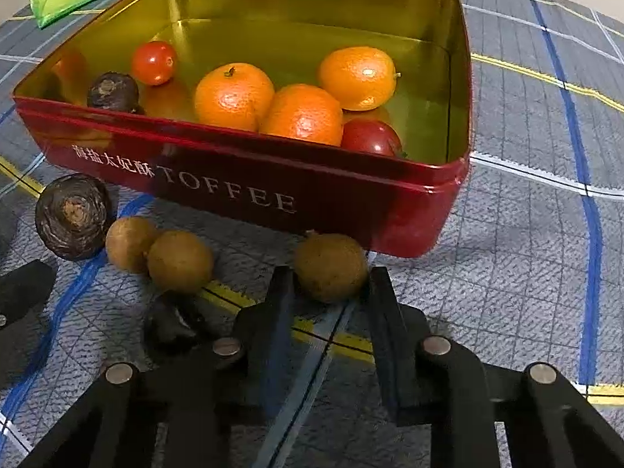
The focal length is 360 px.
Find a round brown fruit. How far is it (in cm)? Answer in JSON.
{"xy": [330, 263], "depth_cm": 11.2}
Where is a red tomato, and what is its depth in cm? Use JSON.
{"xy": [155, 58], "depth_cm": 19.4}
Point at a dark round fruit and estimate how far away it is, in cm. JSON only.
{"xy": [74, 215], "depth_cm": 12.2}
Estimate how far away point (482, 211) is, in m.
0.15
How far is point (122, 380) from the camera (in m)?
0.06
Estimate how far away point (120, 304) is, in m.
0.12
